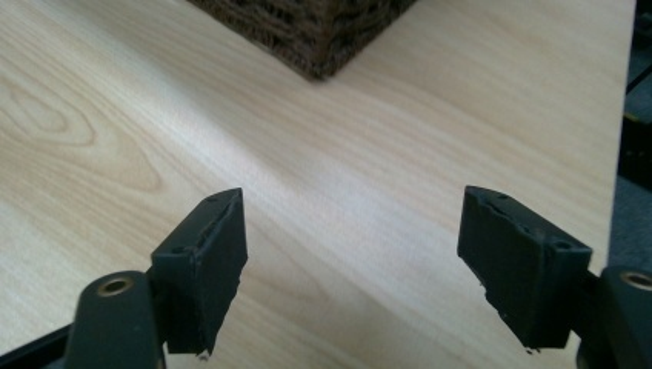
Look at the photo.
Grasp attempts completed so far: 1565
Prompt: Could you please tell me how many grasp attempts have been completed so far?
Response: So far, 1565 grasp attempts have been completed.

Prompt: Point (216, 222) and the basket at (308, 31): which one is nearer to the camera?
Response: point (216, 222)

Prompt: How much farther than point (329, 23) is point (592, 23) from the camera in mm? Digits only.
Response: 115

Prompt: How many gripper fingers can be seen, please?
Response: There are two gripper fingers in view.

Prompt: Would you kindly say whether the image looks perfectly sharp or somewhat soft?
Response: Somewhat soft and a little grainy.

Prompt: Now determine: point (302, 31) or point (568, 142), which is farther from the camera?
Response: point (568, 142)

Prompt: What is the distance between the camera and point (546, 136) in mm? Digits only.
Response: 195

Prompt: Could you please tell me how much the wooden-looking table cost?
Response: Sorry, the photo can't show that.

